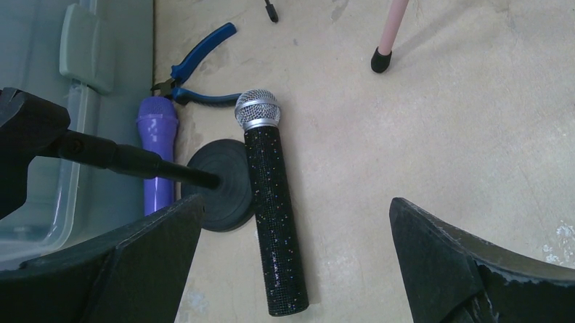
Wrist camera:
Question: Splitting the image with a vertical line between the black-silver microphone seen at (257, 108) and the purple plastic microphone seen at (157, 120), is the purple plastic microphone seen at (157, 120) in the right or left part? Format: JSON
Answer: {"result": "left"}

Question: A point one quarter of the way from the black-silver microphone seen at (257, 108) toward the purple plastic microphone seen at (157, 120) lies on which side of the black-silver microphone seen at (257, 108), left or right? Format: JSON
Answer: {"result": "left"}

